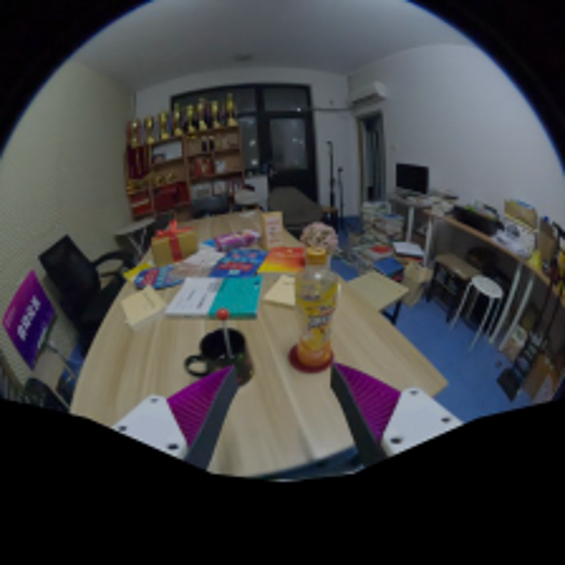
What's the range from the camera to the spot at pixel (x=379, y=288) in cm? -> About 121 centimeters.
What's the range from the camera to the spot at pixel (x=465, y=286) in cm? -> About 138 centimeters.
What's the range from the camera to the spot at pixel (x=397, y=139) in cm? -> About 195 centimeters.
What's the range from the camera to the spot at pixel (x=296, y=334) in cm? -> About 43 centimeters.
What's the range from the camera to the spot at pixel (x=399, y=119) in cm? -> About 175 centimeters.
